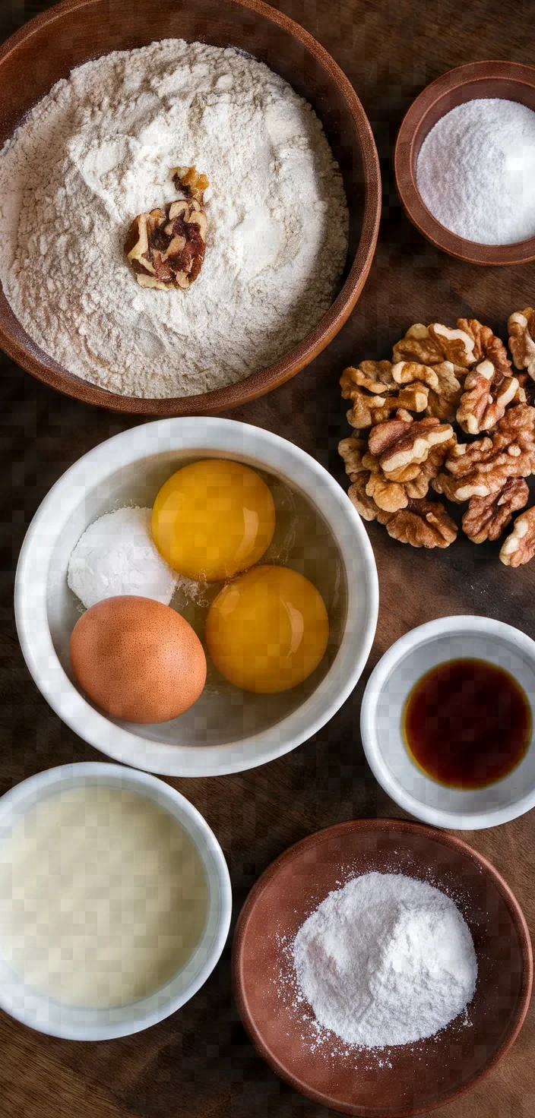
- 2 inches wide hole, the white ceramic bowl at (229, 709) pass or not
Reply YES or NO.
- NO
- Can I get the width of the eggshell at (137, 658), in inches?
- 1.8 inches
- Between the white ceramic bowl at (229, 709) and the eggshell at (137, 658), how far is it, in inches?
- 2.1 inches
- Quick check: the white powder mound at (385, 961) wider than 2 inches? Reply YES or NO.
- YES
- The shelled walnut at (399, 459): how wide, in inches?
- 1.2 inches
